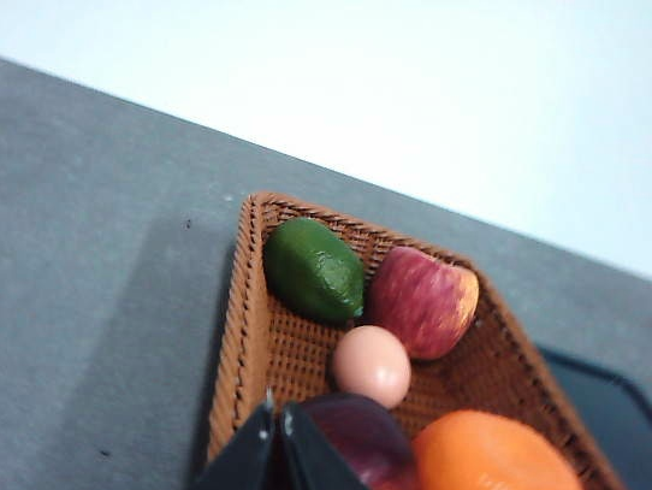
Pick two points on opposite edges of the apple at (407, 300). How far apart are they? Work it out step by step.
Real size: about 7.0 cm
Edge pixels: (369, 285), (470, 325)
Size in pixels = sqrt((470 - 369)^2 + (325 - 285)^2) = 109 px
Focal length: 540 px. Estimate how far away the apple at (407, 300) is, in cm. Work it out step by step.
Distance = focal length * real size / size in pixels = 540 * 7.0 / 109 = 34.7 cm
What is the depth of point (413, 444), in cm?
25.8
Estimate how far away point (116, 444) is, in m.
0.26
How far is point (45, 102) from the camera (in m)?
0.58
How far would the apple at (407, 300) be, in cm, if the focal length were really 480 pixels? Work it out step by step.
Distance = focal length * real size / size in pixels = 480 * 7.0 / 109 = 30.8 cm
